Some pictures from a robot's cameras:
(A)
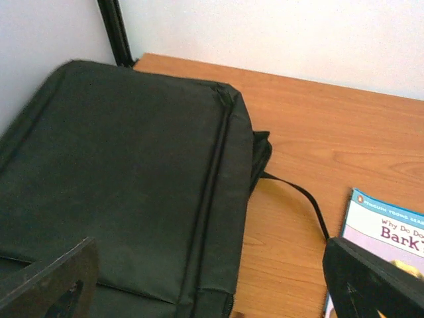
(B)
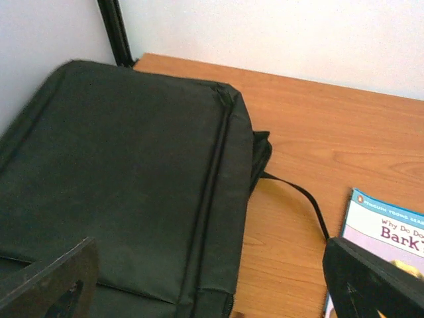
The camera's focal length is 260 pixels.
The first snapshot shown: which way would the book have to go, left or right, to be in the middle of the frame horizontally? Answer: left
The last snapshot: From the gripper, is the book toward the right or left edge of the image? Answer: right
